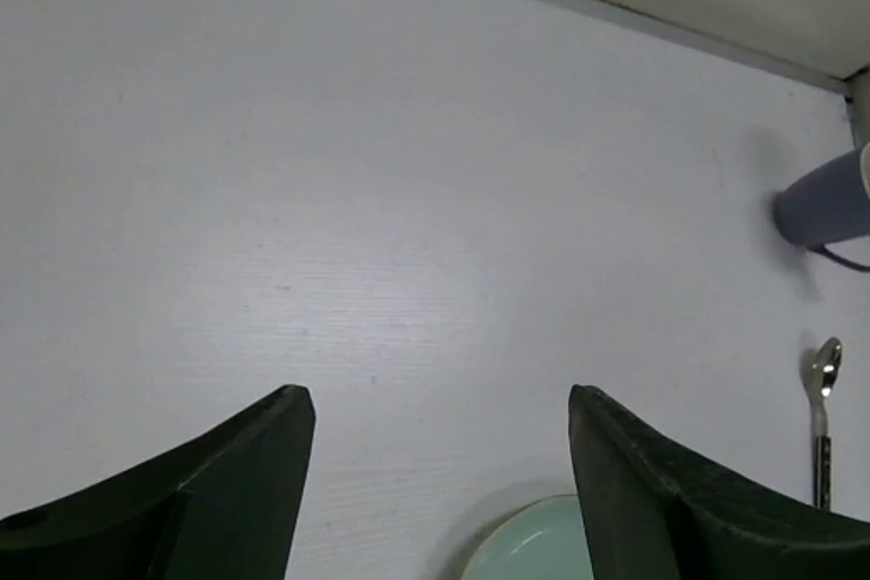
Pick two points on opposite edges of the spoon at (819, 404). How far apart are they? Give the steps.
Real size ≈ 14.6 cm
Edge pixels: (813, 493), (824, 344)
Size in the image = √((824 − 813)² + (493 − 344)²) = 149 px
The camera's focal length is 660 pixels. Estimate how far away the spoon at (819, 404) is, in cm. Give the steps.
Distance from the camera = focal length × real size / size in the image = 660 × 14.6 / 149 = 64.7 cm
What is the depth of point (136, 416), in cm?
35.5
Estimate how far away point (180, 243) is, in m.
0.383
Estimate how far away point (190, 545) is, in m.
0.085
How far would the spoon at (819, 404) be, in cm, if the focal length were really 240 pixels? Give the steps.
Distance from the camera = focal length × real size / size in the image = 240 × 14.6 / 149 = 23.5 cm
